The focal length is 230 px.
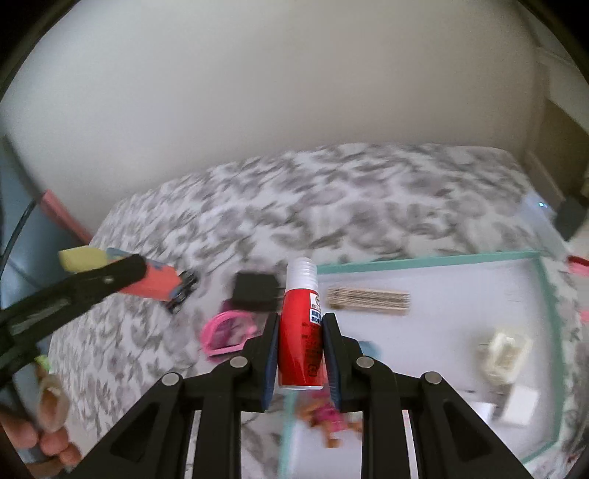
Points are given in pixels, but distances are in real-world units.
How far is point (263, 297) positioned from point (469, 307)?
8.75 inches

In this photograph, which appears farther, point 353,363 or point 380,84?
point 380,84

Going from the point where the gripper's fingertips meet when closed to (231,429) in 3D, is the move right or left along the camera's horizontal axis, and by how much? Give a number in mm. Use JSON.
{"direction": "left", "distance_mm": 19}

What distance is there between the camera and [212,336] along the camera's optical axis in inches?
8.95

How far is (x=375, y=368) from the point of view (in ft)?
0.230

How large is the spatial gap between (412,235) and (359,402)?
239 millimetres

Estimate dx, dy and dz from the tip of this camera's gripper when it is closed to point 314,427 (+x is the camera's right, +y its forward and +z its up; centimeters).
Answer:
(1.4, 3.4, -11.3)

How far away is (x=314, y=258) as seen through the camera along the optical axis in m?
0.273

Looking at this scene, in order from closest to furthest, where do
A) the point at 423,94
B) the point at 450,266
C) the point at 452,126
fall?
the point at 450,266
the point at 423,94
the point at 452,126

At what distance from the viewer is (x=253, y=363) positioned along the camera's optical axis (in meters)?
0.077

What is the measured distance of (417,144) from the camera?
34.7 cm

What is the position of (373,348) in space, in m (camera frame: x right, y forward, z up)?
(0.066, 0.182, -0.077)

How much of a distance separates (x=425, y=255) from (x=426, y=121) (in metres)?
0.308

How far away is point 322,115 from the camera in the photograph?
1.265 feet

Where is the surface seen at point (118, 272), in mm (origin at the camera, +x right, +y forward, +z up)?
(-110, 106, -7)

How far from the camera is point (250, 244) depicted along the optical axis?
1.033 feet

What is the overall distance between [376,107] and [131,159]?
709 millimetres

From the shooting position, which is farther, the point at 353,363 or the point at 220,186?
the point at 220,186

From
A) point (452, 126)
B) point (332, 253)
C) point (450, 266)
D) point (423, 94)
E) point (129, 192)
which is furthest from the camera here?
point (129, 192)

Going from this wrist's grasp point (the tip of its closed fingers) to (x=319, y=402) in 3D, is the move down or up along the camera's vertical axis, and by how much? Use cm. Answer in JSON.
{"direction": "down", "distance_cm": 8.4}

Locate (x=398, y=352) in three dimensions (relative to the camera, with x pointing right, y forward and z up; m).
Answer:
(0.094, 0.187, -0.088)

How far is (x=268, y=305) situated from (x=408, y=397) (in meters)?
0.191

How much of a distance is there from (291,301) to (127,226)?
63.7 centimetres

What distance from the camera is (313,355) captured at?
0.097 meters

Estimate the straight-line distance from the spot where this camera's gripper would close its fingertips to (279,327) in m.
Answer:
0.025

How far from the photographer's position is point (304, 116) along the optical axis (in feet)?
1.291
